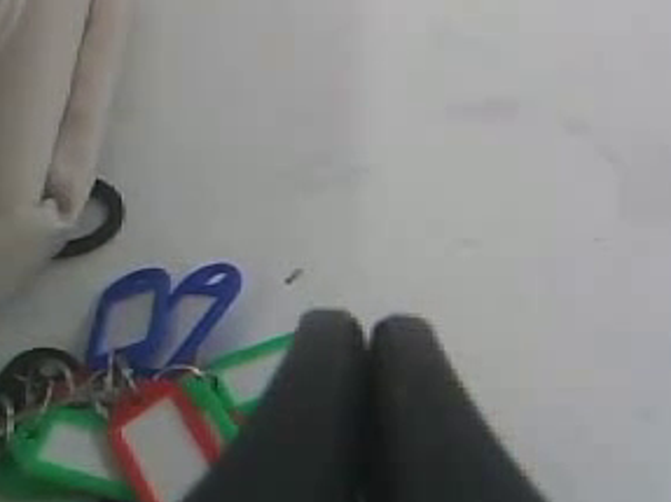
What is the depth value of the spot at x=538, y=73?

Around 44.1 cm.

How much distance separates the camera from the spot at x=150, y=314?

I'd say 35.3 cm.

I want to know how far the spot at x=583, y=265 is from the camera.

The depth is 36.4 cm.

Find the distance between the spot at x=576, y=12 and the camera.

The spot at x=576, y=12 sits about 47.3 cm away.

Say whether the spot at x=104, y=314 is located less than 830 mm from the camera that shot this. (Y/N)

Y

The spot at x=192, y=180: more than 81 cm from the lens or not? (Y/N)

N

